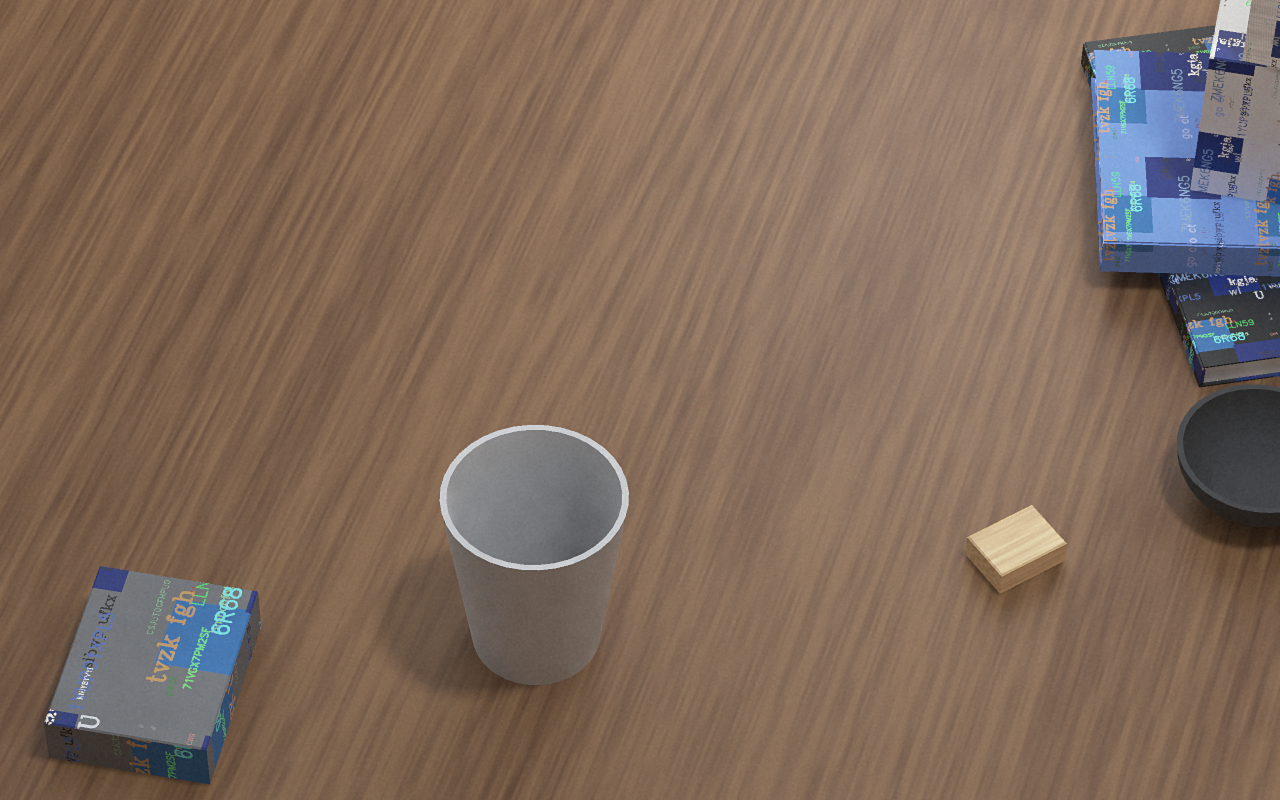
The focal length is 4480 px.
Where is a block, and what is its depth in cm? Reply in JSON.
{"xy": [1016, 549], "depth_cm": 214.4}
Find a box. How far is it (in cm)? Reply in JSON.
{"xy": [153, 675], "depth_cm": 207.3}
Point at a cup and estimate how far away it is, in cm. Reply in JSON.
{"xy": [535, 522], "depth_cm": 211.5}
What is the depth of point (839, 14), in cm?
240.5
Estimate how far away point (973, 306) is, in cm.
226.7
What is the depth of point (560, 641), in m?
2.077
